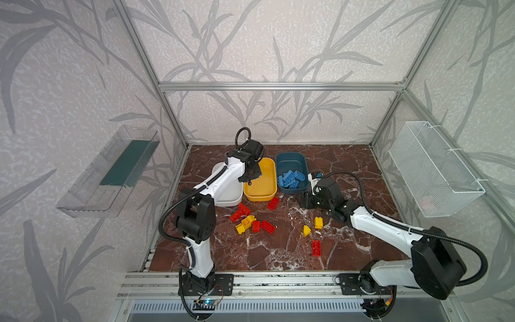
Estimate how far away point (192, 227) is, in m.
0.50
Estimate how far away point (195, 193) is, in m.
0.49
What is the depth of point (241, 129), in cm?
82.3
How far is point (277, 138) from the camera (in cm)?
124.9
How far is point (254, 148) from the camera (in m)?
0.73
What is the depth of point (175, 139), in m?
1.18
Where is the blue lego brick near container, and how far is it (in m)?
(297, 174), 1.016 m
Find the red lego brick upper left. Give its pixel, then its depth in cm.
(243, 210), 91.9 cm
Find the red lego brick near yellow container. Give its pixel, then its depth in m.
(275, 201), 0.961 m
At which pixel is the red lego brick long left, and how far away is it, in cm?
(235, 216), 90.3 cm
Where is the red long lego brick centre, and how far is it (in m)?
(265, 224), 0.889 m
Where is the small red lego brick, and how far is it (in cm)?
(256, 226), 87.6 cm
